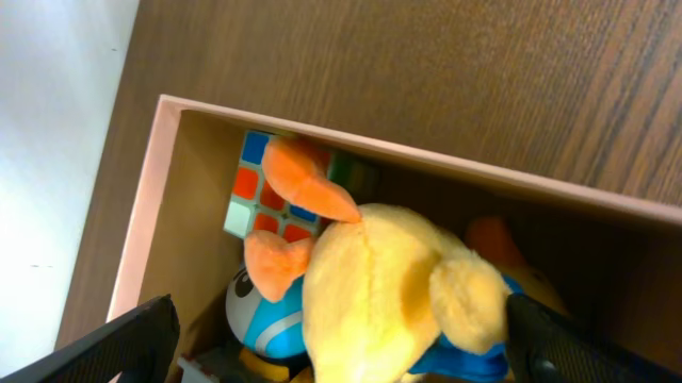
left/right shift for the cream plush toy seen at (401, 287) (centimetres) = 2 to the right
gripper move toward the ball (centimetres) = 4 to the left; 6 down; 5 forward
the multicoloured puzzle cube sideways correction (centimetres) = 4 to the left
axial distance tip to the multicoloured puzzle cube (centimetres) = 9
